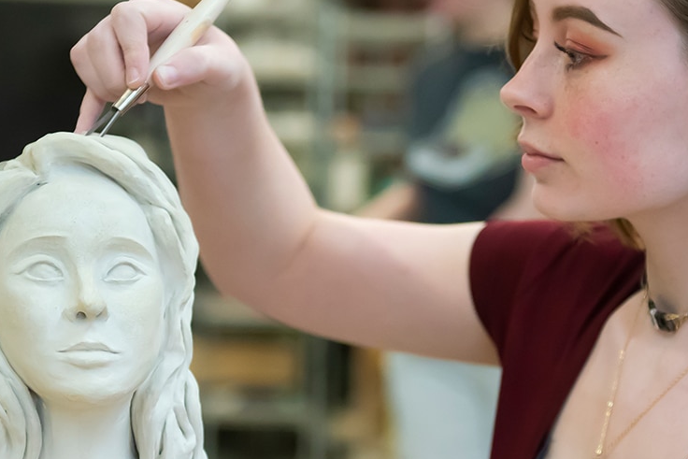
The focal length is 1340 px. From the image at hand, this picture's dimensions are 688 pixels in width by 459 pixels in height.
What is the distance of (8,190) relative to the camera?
1.07 metres

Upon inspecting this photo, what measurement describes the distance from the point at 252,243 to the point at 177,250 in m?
0.30

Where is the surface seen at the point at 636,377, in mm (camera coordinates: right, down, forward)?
(275, 139, 1256)

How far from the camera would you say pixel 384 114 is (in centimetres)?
612

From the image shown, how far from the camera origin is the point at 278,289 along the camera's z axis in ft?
4.70

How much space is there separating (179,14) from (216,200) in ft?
0.74

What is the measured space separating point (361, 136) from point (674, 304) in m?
4.77

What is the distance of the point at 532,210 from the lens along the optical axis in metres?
2.54

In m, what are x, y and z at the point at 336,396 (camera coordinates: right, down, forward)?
(-0.04, 0.84, 6.69)

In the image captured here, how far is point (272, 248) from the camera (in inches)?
54.9

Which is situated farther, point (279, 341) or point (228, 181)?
point (279, 341)

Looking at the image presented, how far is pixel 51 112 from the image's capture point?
283 inches

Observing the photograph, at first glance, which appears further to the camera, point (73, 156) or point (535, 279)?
point (535, 279)

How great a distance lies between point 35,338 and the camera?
1044mm

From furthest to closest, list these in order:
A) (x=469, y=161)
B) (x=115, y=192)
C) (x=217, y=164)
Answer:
(x=469, y=161) > (x=217, y=164) > (x=115, y=192)

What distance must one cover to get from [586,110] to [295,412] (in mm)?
4956

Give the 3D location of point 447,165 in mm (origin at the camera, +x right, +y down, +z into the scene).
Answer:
(209, -128, 2719)

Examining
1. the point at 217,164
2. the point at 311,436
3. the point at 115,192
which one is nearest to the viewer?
the point at 115,192

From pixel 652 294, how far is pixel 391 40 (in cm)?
509

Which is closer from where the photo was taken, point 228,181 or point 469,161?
point 228,181

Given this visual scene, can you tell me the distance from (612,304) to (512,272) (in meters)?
0.13

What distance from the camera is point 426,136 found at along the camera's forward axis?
285 cm

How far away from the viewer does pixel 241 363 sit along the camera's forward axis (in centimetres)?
601
